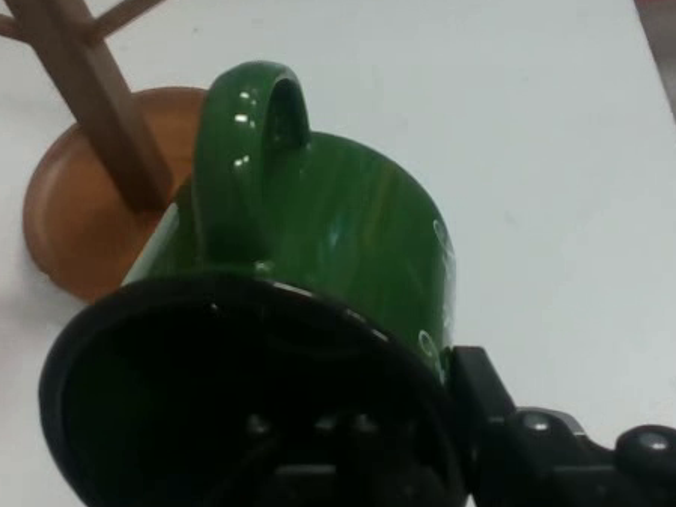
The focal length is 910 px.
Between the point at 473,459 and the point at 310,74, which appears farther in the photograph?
the point at 310,74

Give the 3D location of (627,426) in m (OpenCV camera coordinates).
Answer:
(0.131, 0.079, 0.428)

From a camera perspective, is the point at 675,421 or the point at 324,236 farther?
the point at 675,421

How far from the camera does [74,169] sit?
1.729 feet

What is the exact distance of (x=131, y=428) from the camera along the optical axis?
179mm

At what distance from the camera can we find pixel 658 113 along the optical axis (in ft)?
1.692

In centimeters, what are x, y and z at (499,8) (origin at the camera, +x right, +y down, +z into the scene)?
(10.0, -15.3, 57.2)

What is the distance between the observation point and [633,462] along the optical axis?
13.8 centimetres

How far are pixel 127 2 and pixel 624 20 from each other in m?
0.314

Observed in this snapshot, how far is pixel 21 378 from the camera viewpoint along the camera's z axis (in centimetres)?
48.1

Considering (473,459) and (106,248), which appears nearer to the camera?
(473,459)

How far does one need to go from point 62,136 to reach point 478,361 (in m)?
0.429

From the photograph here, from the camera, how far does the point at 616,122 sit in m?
0.516

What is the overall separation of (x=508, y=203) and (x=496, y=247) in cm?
2.8

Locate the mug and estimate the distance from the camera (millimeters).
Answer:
(319, 247), 154 millimeters

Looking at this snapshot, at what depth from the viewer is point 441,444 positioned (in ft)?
0.512

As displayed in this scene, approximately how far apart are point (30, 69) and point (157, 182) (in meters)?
0.178

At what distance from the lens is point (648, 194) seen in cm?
48.9
